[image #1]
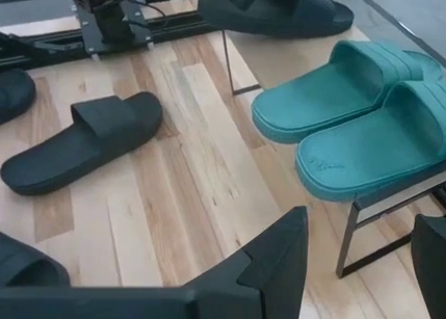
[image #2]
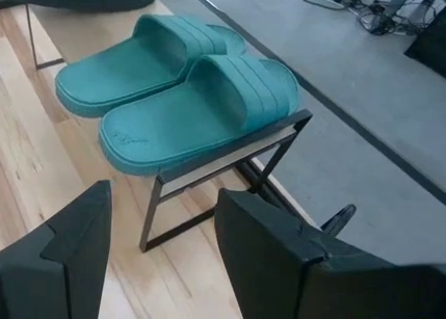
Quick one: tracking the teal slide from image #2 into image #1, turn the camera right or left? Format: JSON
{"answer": "right"}
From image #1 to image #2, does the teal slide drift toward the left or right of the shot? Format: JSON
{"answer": "left"}
